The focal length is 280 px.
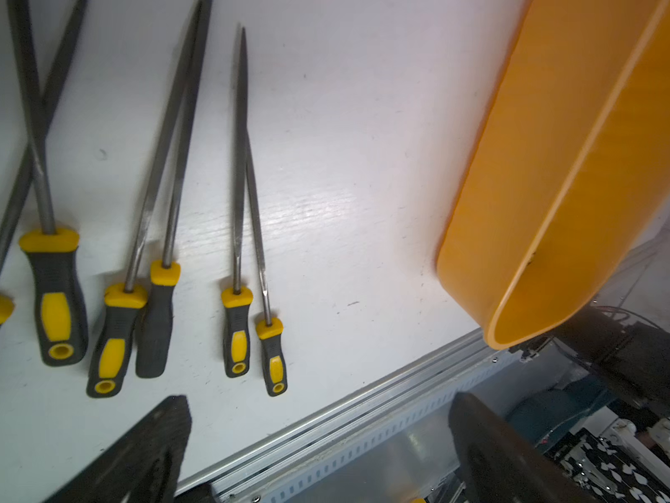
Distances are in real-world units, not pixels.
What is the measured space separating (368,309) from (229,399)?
0.12m

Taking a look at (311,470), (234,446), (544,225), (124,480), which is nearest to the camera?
(124,480)

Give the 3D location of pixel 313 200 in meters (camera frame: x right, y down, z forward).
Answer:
(-0.012, -0.027, 0.157)

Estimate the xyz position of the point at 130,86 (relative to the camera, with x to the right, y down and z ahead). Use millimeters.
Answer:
(-75, -56, 98)

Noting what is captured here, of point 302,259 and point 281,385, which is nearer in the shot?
point 302,259

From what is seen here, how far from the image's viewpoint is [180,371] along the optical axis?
17.1 centimetres

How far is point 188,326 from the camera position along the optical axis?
0.521ft

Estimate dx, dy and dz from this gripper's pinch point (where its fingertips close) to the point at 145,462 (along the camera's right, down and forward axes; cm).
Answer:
(-4.5, 0.2, -2.5)

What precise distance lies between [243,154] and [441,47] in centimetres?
11.7

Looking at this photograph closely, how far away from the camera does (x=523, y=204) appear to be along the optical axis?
0.538ft

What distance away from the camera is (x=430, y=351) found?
0.32 meters

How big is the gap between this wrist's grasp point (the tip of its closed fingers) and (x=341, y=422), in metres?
0.24

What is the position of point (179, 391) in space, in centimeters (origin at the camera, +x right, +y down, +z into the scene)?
(-10.1, 8.5, 17.9)

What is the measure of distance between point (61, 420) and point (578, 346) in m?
0.56

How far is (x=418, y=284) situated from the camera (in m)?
0.25

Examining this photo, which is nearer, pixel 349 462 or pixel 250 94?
pixel 250 94

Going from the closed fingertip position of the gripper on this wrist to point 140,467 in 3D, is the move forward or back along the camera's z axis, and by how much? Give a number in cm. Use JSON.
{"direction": "back", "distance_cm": 2.6}

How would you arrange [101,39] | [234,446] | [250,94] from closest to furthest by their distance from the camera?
[101,39] < [250,94] < [234,446]

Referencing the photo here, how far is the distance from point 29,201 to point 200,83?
0.08 meters

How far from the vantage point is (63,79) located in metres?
0.09

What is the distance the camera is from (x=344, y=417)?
300mm

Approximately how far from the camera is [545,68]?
5.94 inches

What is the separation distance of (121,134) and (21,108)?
1.07 inches

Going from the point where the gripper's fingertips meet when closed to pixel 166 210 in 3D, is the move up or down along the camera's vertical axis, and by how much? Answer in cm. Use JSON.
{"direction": "up", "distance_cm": 6.7}

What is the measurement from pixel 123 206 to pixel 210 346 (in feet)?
0.31

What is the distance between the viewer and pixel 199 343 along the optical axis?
0.551 feet

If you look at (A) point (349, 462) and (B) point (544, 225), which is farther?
(A) point (349, 462)
